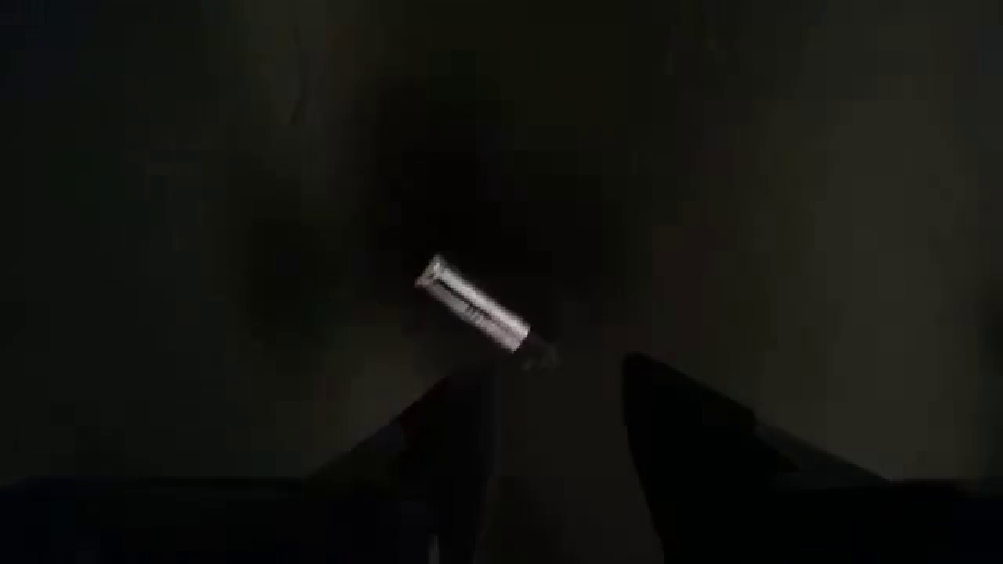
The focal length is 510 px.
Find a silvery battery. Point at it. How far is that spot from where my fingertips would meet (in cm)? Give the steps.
Where the fingertips would meet: at (556, 370), depth: about 10.9 cm
Silvery battery: at (444, 282), depth: about 13.2 cm
Ahead = object depth - fingertip depth = 13.2 - 10.9 = 2.3 cm
Right of the fingertips: about -2.7 cm
Down from the fingertips: about -1.9 cm
Straight-line distance = sqrt(ahead^2 + right^2 + down^2) = sqrt(2.3^2 + (-2.7)^2 + (-1.9)^2) = 4.0 cm
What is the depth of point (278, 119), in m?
0.117
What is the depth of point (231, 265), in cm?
12.3
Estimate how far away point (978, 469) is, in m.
0.179
